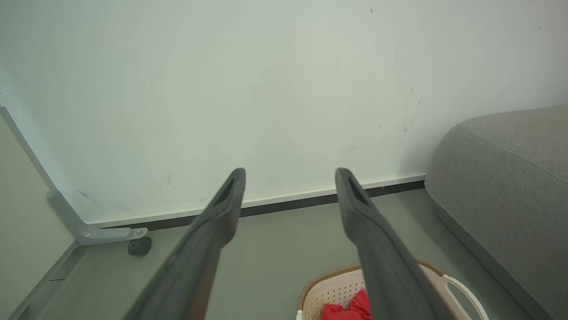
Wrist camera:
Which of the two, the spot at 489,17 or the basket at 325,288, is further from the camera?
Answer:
spot at 489,17
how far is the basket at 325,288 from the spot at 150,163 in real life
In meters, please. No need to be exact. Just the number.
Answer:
0.58
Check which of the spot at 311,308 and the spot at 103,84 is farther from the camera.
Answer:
spot at 103,84
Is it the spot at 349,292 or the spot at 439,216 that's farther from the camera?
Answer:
spot at 439,216
